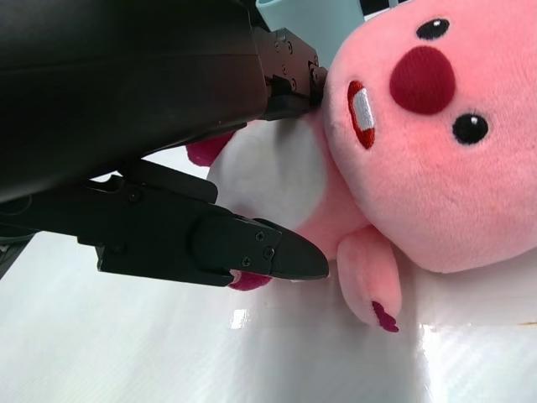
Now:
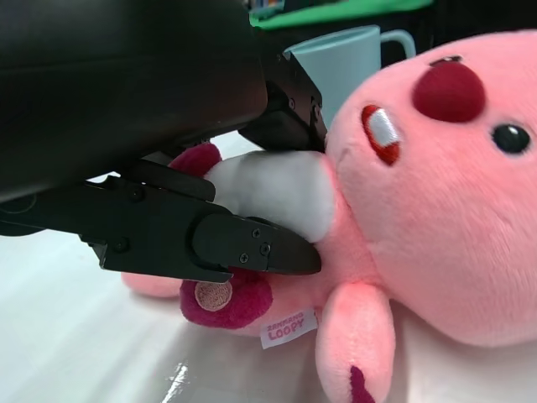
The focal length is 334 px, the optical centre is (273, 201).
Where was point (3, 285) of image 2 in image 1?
[98, 284]
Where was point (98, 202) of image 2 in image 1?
on the gripper
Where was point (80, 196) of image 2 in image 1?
on the gripper
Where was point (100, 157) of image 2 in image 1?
on the gripper
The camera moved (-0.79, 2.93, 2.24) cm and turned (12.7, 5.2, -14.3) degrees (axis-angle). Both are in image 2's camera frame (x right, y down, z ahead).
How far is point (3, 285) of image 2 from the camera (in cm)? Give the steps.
Same point in image 1: (98, 284)
Lens distortion: small
With the camera's turn undone = (98, 284) rotated by (-12.7, -5.2, 14.3) degrees = (16, 317)
Shift in y = 317 - 285 = 32 px
Pixels from centre = 317 - 201 = 116 px
Depth = (focal length * move down - pixels from centre * move ahead) / shift = (334 * 2.93 - 116 * 2.24) / 32 = (978.62 - 259.84) / 32 = 718.78 / 32 = 22.5 cm
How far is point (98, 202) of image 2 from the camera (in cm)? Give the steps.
Same point in image 1: it moves with the camera, so can't triangulate
Depth ≈ 7.9 cm
